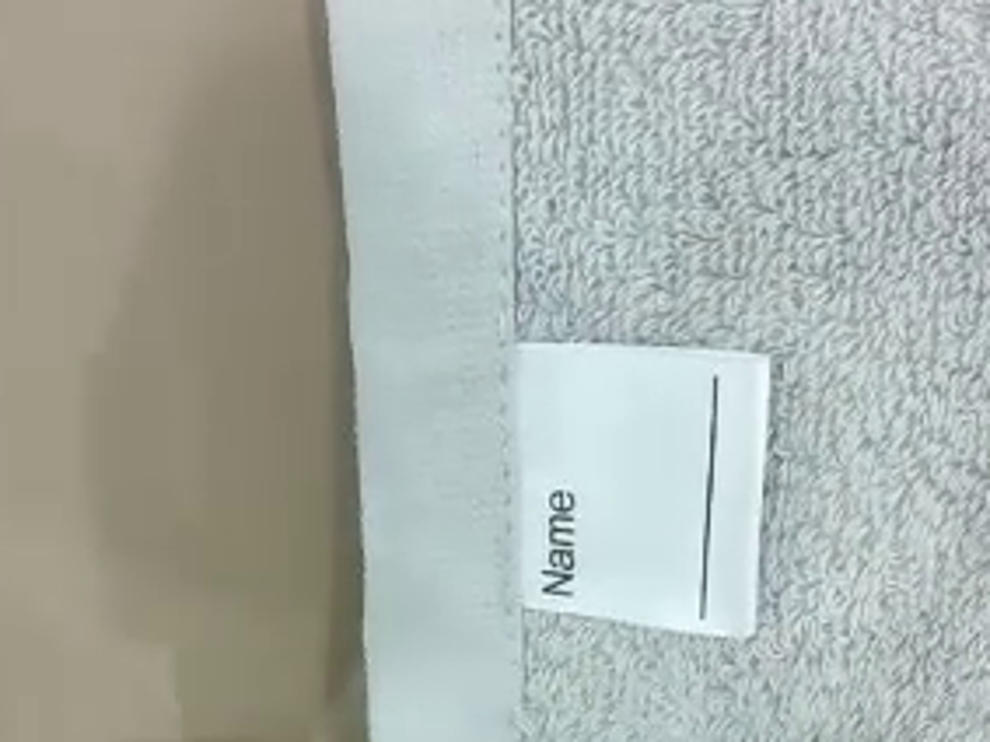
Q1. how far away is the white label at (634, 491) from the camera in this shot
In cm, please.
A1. About 13.8 cm

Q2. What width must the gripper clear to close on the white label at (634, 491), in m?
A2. About 0.027 m

